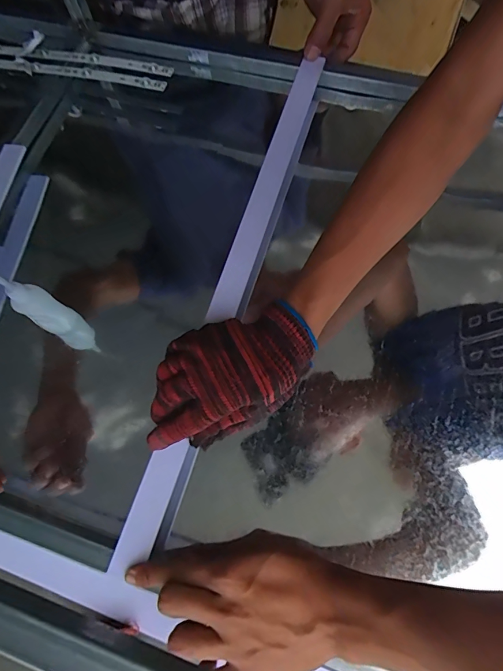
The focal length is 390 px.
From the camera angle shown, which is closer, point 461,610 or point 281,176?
point 461,610

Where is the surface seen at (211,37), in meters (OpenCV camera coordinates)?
(-0.061, -0.455, 0.594)

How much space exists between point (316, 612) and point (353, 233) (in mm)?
287

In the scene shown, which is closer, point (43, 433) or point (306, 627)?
point (306, 627)

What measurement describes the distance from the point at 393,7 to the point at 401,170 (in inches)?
32.05

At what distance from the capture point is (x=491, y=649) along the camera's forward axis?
0.652 feet

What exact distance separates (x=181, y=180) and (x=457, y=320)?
1.649ft

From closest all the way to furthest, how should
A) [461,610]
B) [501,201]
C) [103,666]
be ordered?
[103,666]
[461,610]
[501,201]

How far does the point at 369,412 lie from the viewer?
1.196 feet

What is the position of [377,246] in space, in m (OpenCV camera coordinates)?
(0.111, -0.078, 0.344)

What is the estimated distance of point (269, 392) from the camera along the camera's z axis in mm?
327

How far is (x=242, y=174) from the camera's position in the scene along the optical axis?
752 mm

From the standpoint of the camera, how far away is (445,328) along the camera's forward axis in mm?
600

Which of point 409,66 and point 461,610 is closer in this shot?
point 461,610

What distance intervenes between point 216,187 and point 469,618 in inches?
27.47

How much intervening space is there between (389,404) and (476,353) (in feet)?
0.834

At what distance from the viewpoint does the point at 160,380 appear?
13.16 inches

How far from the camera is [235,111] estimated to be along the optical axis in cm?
66.1

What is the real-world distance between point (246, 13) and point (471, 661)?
2.492 feet

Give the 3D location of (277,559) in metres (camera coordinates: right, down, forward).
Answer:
(0.018, 0.160, 0.278)

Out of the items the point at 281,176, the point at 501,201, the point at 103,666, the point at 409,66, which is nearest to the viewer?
the point at 103,666

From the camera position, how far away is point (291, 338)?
343 mm

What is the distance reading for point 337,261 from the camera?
336 millimetres
